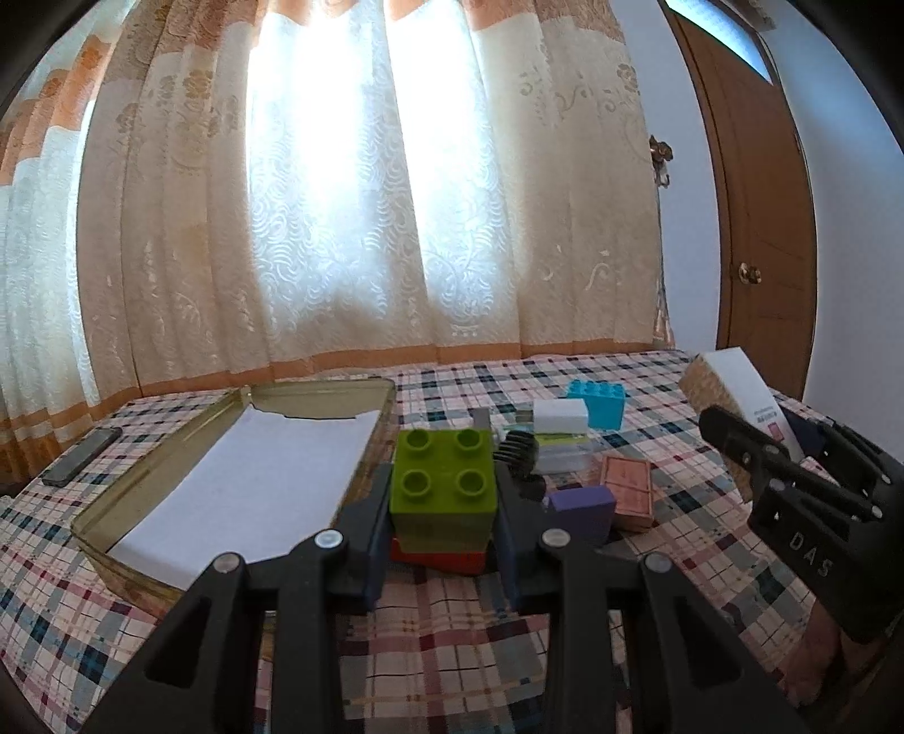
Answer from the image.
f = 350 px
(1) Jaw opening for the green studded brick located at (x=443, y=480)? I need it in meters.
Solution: roughly 0.031 meters
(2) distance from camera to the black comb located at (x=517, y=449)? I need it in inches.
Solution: Roughly 9.1 inches.
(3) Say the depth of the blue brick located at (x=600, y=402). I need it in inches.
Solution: It's roughly 13.0 inches from the lens.
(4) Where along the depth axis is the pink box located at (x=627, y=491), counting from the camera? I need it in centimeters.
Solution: 21.2 centimeters, roughly.
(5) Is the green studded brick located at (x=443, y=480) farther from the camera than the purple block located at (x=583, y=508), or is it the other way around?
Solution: The farther one is the purple block.
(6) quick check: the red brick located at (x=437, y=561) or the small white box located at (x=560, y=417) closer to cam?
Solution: The red brick is closest.
